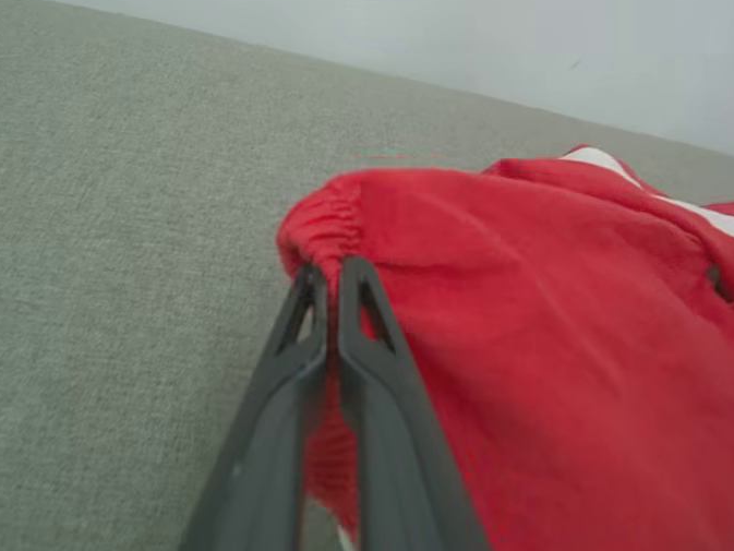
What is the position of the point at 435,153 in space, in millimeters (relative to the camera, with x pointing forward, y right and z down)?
(305, 39, -70)

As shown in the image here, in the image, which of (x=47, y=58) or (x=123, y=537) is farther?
(x=47, y=58)

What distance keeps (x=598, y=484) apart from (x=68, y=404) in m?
0.148

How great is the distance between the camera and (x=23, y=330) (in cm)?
16.8

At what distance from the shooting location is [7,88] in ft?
0.806

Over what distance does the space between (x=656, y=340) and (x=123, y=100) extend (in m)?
0.259

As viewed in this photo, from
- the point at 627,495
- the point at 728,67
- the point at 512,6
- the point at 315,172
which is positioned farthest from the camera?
the point at 728,67

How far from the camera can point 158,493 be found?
0.502 ft

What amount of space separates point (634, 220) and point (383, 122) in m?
0.158

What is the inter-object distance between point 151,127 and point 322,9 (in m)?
0.309

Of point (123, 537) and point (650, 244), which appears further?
point (650, 244)

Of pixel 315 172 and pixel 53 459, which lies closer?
pixel 53 459

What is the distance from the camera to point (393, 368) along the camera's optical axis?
79 millimetres

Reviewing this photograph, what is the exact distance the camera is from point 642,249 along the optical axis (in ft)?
0.696

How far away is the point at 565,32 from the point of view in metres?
0.532

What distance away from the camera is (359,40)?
1.693 ft

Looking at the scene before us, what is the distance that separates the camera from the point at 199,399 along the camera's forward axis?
17.2 cm

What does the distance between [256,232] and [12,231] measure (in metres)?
0.093

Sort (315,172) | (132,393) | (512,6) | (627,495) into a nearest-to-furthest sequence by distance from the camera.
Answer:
(627,495) < (132,393) < (315,172) < (512,6)

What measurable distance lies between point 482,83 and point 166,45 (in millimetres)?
354

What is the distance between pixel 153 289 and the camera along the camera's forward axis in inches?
7.49

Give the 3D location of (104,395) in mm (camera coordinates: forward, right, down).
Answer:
(163, -82, 37)

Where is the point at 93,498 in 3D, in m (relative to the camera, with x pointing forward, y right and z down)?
(0.148, -0.076, 0.062)
